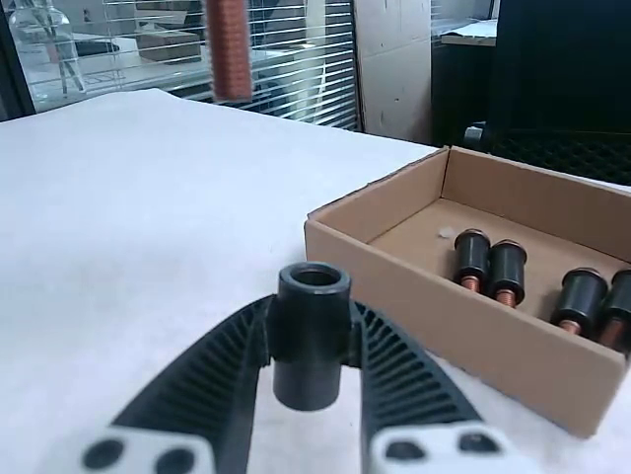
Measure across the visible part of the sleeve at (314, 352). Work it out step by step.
Real size ≈ 4.2 cm
Opposite edges: (309, 261), (318, 410)
Size in the image = √((318 - 309)² + (410 - 261)²) = 149 px
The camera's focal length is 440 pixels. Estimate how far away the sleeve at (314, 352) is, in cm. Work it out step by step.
Depth = focal length · real size / size in the image = 440 · 4.2 / 149 = 12.4 cm
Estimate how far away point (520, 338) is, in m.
0.18
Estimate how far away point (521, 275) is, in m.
0.25
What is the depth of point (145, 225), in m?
0.35
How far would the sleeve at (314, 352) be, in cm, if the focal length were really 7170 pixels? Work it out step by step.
Depth = focal length · real size / size in the image = 7170 · 4.2 / 149 = 202.1 cm
